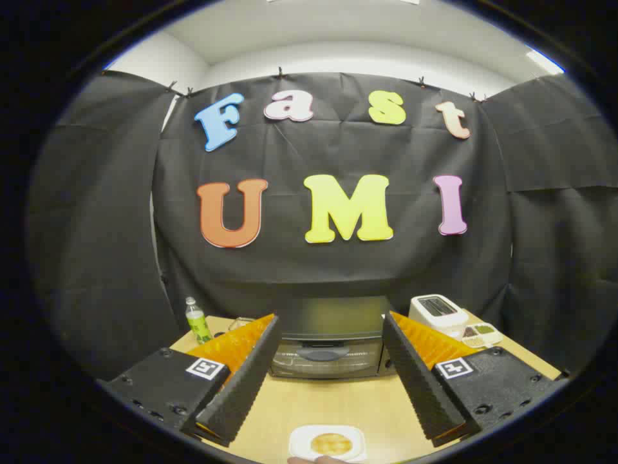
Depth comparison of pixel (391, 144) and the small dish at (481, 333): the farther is pixel (391, 144).
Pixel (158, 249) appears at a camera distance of seven hundred ninety-three millimetres.
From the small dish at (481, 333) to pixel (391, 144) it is nine hundred fifty-four millimetres.
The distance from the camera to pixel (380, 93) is seven hundred ninety-three millimetres.
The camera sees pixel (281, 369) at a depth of three hundred eighty-two millimetres.
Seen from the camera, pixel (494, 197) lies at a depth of seven hundred eleven millimetres.
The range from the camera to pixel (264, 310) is seven hundred seventy-one millimetres.
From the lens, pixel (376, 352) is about three hundred fifty-three millimetres away.
